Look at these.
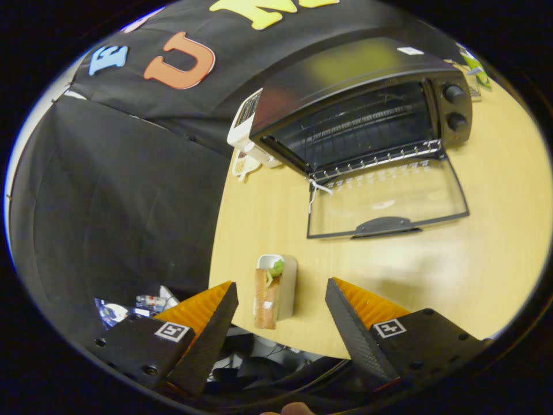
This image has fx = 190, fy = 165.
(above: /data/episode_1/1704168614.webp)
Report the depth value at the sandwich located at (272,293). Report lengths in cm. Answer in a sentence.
I'd estimate 27.8 centimeters.
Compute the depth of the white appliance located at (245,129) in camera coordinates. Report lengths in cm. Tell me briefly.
Approximately 38.1 centimeters.
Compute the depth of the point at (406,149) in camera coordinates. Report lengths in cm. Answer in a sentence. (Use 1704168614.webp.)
Its depth is about 24.4 centimeters.
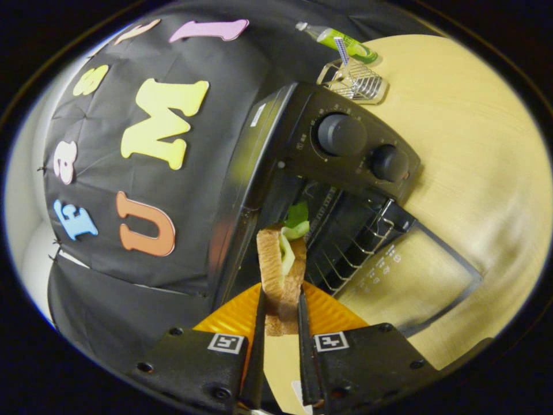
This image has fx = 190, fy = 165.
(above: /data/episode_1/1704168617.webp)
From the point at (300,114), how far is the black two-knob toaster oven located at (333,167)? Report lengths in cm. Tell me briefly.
approx 5.4 centimeters
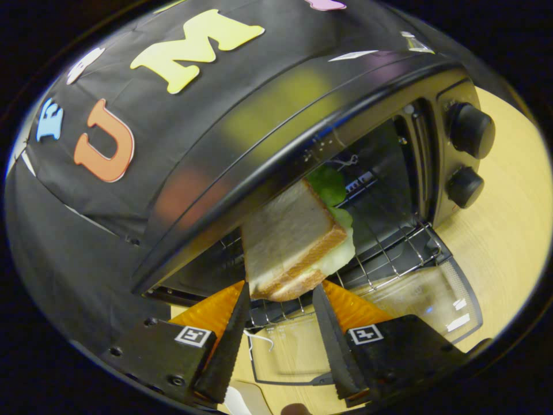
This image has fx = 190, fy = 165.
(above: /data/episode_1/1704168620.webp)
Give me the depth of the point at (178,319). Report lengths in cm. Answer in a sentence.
It's about 7.7 centimeters away.
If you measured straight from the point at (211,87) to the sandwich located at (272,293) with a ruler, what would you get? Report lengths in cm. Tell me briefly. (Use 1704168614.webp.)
Around 77.9 centimeters, point to point.
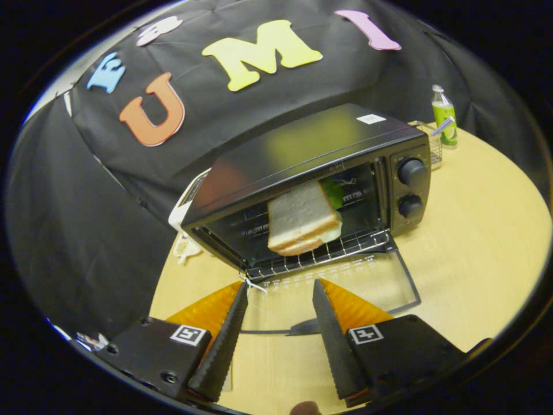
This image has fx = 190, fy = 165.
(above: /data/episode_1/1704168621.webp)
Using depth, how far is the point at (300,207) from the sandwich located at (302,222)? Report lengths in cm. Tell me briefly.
Just about 3.2 centimeters.
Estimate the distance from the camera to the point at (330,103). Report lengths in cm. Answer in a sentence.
It's roughly 50.3 centimeters from the lens.
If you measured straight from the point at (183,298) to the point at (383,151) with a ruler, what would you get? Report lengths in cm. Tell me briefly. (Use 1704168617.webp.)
104.3 centimeters or so.
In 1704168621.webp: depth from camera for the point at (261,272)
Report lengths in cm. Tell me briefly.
Around 28.0 centimeters.
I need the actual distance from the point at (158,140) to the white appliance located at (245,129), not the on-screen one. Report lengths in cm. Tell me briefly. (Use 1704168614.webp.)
Close to 64.8 centimeters.
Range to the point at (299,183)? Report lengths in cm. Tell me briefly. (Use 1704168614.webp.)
About 43.9 centimeters from the camera.
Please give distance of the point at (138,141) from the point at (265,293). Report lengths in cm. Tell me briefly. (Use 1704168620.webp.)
Straight line: 58.8 centimeters.
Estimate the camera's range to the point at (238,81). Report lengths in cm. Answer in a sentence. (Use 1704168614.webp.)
I'd say 51.4 centimeters.
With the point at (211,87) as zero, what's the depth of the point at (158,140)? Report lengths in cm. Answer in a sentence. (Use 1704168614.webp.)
It's 19.6 centimeters deeper.
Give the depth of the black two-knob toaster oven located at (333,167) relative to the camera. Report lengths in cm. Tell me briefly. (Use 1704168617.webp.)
Roughly 14.0 centimeters from the viewpoint.
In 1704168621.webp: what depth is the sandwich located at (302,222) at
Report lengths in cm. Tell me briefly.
Close to 24.6 centimeters.
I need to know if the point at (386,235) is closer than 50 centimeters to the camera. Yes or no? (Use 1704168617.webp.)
yes
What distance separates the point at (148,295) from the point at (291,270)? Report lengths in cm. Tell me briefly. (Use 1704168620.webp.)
About 14.8 centimeters apart.
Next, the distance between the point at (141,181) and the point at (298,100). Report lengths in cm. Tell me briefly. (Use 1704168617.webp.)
Just about 66.9 centimeters.
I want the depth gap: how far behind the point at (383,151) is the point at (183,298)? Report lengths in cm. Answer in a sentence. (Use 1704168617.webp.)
It's 62.9 centimeters deeper.
